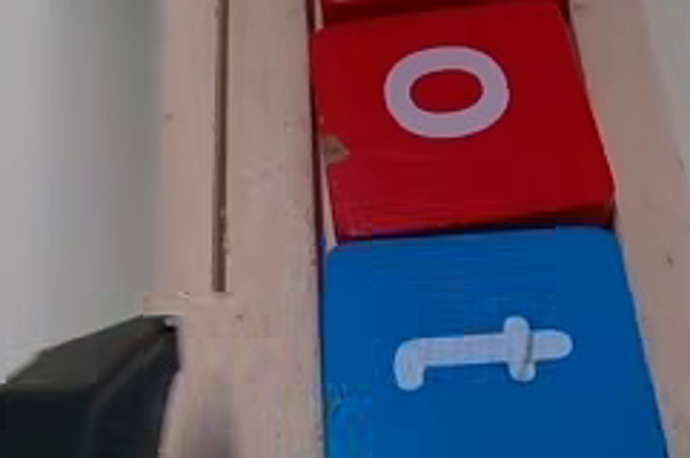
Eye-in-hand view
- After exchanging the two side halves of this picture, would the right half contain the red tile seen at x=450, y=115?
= no
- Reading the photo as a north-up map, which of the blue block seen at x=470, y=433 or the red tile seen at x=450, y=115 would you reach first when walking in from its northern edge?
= the red tile
